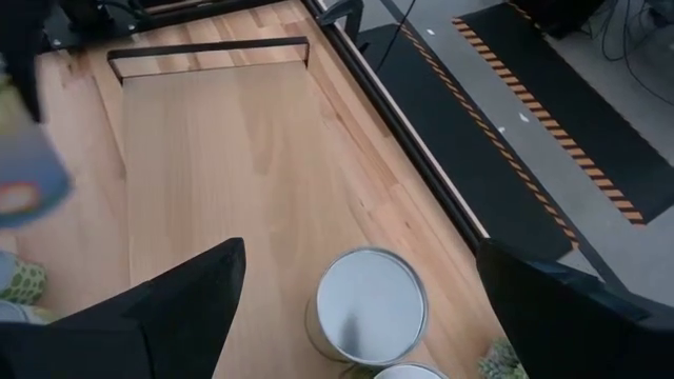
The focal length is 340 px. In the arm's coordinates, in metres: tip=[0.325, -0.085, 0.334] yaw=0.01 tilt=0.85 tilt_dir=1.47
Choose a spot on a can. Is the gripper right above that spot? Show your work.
Can: pixel (365, 317)
Going straight down, the gripper lands at: (331, 304)
Gap right in the picture ≈ 0.021 m
Gap up in the picture ≈ -0.006 m
Picture right, in the arm's axes = (cos(yaw), sin(yaw)) = (cos(0.01), sin(0.01)) = (1.000, 0.010)
Picture up, in the arm's axes = (-sin(yaw), cos(yaw)) = (-0.010, 1.000)
Move = gap right × picture right + gap up × picture up = 0.021 × (1.000, 0.010) + (-0.006) × (-0.010, 1.000) = (0.021, -0.006) m
Goal = tip + move = (0.325, -0.085) + (0.021, -0.006) = (0.346, -0.091) m
Length of the move = √(0.021² + (-0.006)²) = 0.022 m
Lined up (within 0.02 m)? 0.022 ≥ 0.02, so no
